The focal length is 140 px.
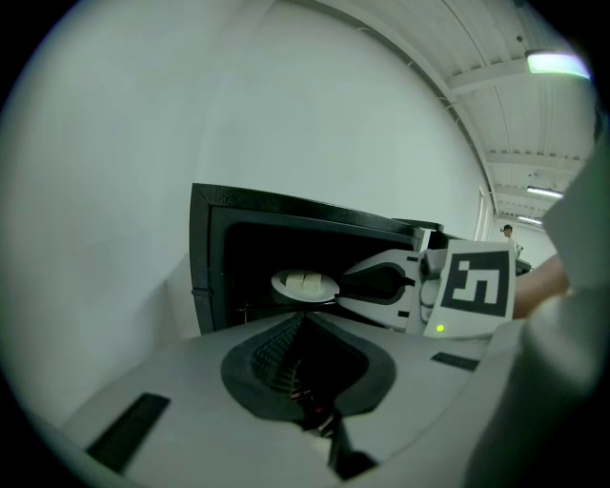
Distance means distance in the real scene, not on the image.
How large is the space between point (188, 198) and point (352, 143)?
78.4 cm

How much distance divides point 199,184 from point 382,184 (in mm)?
884

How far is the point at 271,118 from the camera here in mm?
487

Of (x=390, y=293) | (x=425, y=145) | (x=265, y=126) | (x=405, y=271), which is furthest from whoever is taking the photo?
(x=425, y=145)

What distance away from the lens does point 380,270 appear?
0.592ft

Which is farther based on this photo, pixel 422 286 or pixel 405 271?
pixel 405 271

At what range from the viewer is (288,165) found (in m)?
0.562

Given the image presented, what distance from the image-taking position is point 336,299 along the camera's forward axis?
0.628 ft

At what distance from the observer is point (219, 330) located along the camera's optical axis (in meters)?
0.141

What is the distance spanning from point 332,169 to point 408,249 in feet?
1.749

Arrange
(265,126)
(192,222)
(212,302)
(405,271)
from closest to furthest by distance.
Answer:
(192,222) → (212,302) → (405,271) → (265,126)

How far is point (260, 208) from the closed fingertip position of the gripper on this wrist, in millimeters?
103

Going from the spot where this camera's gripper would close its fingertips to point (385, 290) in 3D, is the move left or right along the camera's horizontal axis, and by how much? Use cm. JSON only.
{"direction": "right", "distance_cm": 10.9}

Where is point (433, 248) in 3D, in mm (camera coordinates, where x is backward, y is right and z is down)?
(-207, 229, 8)

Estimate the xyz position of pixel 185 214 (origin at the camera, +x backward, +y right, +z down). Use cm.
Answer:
(-44.0, -44.5, -10.7)

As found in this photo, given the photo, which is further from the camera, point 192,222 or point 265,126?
point 265,126

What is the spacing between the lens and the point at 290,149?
54.7 cm

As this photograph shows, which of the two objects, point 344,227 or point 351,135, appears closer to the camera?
point 344,227

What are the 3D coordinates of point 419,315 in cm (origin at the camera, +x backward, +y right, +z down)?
(-11.5, 11.7, 7.3)

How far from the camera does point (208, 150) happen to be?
16.92 inches

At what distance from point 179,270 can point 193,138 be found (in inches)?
20.32

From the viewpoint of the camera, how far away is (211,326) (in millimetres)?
136

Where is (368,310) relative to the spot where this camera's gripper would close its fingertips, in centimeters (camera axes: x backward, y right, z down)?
(-4.6, 6.8, 2.7)

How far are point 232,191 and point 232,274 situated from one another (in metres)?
0.094

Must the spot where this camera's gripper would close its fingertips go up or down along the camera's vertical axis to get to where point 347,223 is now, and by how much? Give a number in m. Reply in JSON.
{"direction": "up", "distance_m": 0.078}

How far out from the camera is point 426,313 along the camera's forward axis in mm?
109

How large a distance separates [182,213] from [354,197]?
30.00 inches
